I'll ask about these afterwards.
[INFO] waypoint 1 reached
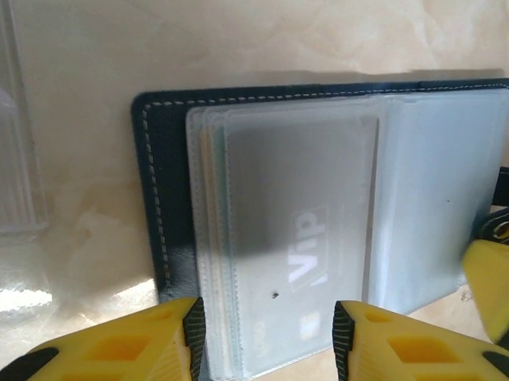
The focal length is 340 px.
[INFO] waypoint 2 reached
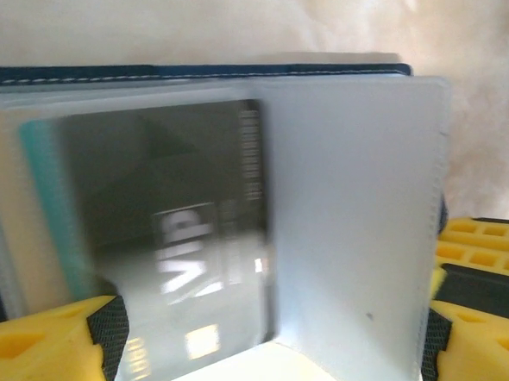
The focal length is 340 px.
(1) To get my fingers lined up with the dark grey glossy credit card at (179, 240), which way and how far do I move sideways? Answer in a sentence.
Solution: The lateral shift required before the jaws line up with the dark grey glossy credit card at (179, 240) is 28mm to the left.
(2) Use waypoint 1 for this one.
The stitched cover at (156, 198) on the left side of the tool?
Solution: Yes.
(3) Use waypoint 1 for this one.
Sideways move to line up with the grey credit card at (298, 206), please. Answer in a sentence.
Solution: The lateral offset of the grey credit card at (298, 206) from the gripper fingertips is 9mm to the right.
